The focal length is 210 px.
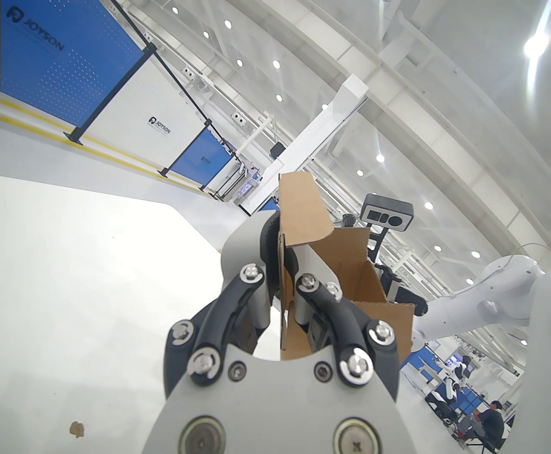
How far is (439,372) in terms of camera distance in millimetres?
4415

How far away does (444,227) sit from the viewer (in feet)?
16.14

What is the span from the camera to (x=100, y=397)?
0.18 metres

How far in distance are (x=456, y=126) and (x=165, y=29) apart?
7413mm

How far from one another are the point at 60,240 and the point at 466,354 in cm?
740.7

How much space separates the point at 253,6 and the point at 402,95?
3.45 m

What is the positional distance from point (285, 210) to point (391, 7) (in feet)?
14.19

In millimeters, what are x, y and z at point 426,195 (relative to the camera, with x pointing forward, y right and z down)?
(4697, 3400, -738)

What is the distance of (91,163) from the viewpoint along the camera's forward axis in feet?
5.92

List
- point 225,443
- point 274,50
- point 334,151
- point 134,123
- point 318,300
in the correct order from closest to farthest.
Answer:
point 225,443 < point 318,300 < point 134,123 < point 274,50 < point 334,151

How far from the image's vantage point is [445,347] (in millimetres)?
4881

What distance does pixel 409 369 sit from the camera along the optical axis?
4.79m

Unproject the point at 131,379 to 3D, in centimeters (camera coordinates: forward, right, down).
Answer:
(21.3, -16.4, 16.8)

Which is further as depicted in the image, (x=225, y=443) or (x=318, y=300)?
(x=318, y=300)

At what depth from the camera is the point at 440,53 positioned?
265.2 cm

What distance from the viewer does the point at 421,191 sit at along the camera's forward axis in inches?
186.27

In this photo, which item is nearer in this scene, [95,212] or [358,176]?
[95,212]

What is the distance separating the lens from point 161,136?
8.754 ft

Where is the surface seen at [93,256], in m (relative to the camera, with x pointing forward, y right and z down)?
(0.299, -0.286, 0.044)

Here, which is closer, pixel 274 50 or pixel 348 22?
pixel 348 22

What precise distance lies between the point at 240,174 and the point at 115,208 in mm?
4931

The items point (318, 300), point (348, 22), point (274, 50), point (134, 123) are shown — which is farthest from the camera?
point (274, 50)

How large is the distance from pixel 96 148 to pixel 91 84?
2.138 feet
